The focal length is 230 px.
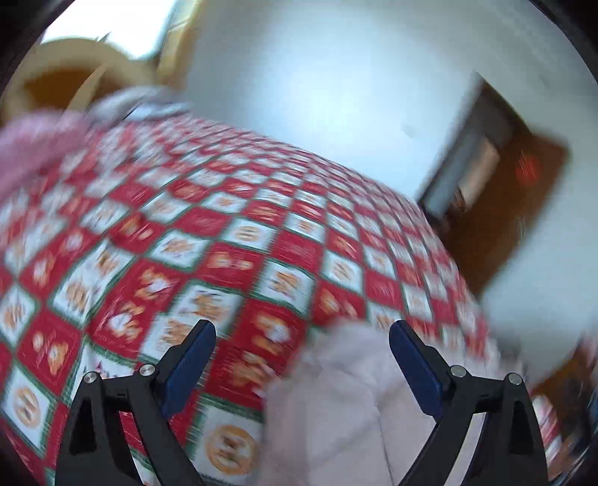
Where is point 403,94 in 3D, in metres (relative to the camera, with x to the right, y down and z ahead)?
(0.741, -1.173, 1.237)

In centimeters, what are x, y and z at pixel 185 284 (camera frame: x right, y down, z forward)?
(-15.7, 3.7, 28.3)

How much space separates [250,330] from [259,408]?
0.10 meters

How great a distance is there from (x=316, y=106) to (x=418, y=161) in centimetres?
89.7

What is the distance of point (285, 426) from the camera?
0.18 metres

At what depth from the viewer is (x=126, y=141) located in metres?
0.54

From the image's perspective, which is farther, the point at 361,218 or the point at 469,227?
the point at 469,227

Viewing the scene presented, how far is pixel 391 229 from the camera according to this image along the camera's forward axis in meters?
0.72

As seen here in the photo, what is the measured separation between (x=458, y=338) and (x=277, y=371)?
1.436 feet

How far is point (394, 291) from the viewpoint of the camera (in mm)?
458

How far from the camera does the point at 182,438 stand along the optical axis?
143 mm

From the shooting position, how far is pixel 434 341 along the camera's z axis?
15.11 inches

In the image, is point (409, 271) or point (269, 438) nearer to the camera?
point (269, 438)

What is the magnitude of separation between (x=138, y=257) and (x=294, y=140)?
149.6 centimetres

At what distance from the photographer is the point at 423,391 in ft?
0.23

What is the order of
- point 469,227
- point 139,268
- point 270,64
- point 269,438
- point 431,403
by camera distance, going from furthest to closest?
point 469,227 → point 270,64 → point 139,268 → point 269,438 → point 431,403

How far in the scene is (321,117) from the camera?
1397 millimetres

